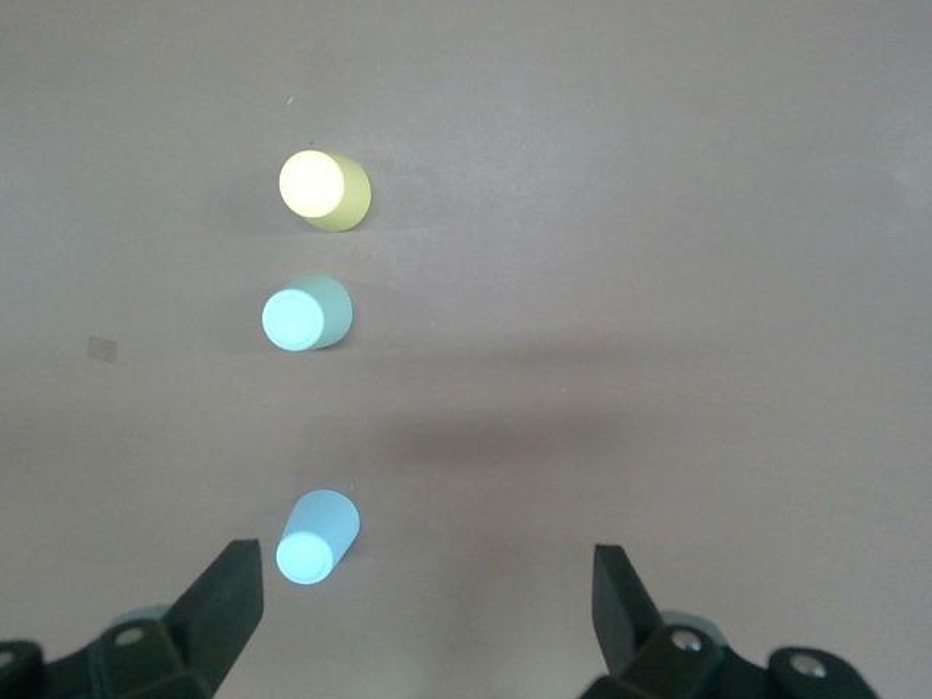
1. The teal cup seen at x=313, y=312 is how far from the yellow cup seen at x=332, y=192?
106 mm
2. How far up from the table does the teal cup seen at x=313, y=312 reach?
It stands 83 mm high.
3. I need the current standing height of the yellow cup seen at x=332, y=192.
It stands 81 mm high.
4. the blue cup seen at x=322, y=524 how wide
The blue cup seen at x=322, y=524: about 62 mm.
